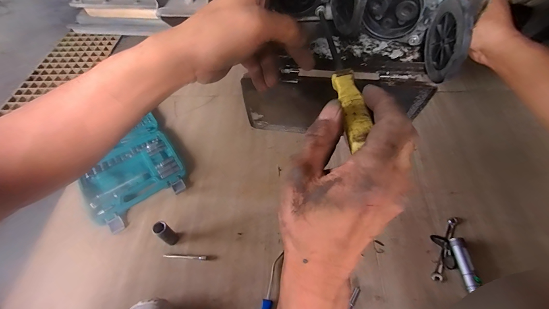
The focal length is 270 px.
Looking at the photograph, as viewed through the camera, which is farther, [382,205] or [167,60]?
[167,60]

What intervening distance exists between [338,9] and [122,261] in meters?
0.633

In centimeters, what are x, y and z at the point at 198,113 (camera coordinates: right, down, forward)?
(-23.7, -12.7, 84.0)

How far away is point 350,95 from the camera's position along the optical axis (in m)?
0.216

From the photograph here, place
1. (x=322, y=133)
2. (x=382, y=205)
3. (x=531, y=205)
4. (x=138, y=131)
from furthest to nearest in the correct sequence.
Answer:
(x=138, y=131), (x=531, y=205), (x=322, y=133), (x=382, y=205)

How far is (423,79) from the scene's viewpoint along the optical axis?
31.5 cm

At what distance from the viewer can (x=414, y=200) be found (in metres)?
0.610

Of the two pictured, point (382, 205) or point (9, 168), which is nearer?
point (382, 205)

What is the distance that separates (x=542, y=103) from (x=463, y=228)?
331mm

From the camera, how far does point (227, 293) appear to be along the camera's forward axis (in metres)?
0.542

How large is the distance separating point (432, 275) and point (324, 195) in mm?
502

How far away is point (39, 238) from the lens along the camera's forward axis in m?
0.606

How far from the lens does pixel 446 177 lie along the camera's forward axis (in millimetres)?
650

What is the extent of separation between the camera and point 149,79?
23.2cm

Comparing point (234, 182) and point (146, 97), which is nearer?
point (146, 97)

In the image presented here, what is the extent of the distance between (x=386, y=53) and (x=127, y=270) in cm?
63.5

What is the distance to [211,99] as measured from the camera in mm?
876

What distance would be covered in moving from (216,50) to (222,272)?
1.601 ft

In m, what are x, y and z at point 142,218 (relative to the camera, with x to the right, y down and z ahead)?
(-0.315, 0.153, 0.638)

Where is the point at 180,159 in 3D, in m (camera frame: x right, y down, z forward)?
(-0.252, 0.013, 0.718)

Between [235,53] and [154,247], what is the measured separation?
0.535 metres

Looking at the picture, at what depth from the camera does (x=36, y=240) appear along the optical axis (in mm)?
605

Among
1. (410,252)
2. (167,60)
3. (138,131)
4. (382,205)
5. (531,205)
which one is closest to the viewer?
(382,205)
